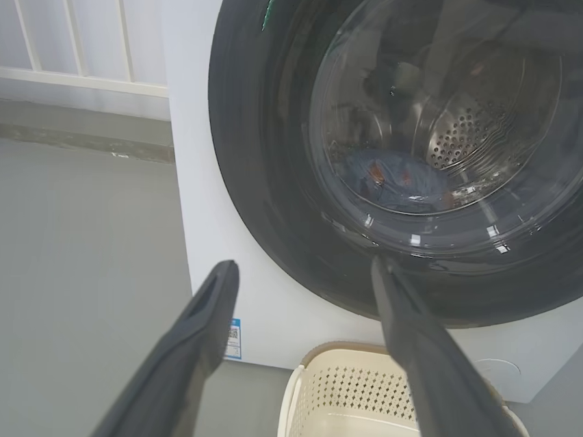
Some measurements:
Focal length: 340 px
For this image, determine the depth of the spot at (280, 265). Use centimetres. 40.5
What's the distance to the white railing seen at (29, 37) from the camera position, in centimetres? 102.4
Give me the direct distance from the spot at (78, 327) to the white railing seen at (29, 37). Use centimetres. 94.6
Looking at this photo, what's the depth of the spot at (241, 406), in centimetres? 54.0
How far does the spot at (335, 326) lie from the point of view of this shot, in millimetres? 494
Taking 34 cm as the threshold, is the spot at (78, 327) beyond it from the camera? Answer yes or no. Yes.
